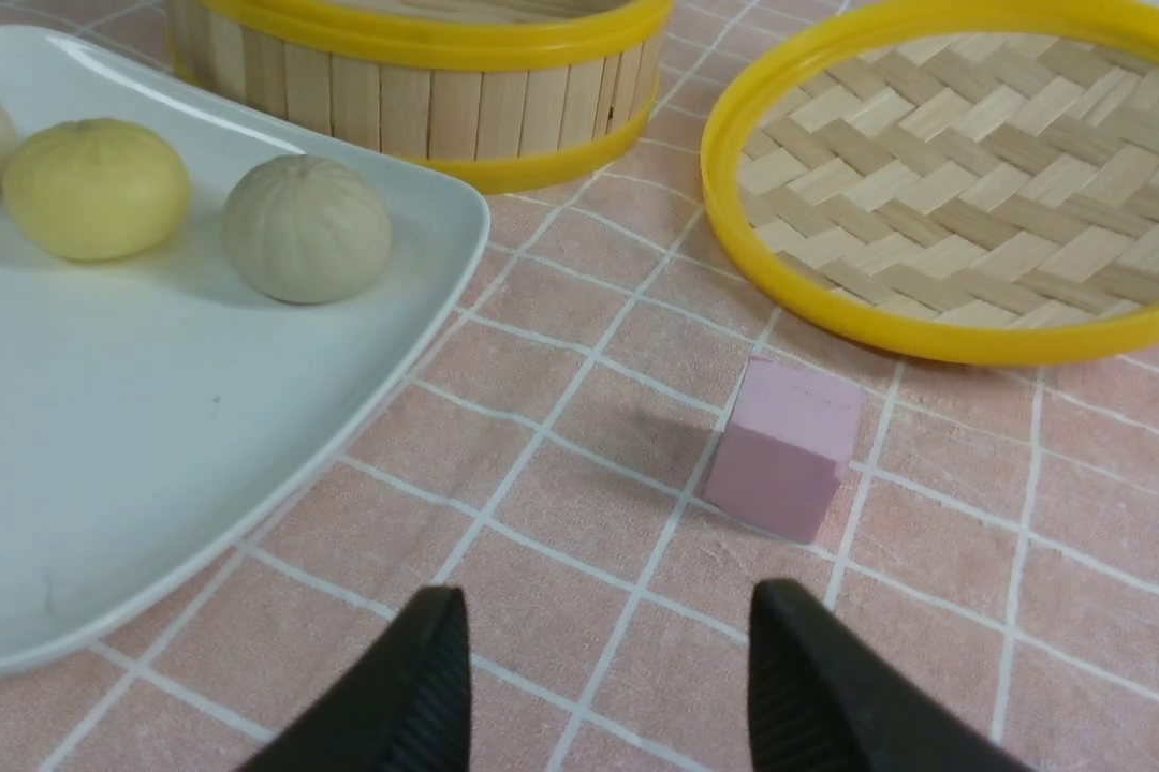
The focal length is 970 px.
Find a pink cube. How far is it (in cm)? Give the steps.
Location: (788, 441)
Opposite edges: (758, 526), (814, 372)
Span in the image = sqrt((814 - 758)^2 + (526 - 372)^2) = 164 px
Actual span: about 4.8 cm
Depth = focal length * actual span / span in the image = 970 * 4.8 / 164 = 28.4 cm
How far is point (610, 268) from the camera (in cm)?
37.1
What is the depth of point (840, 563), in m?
0.283
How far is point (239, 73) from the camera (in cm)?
38.1
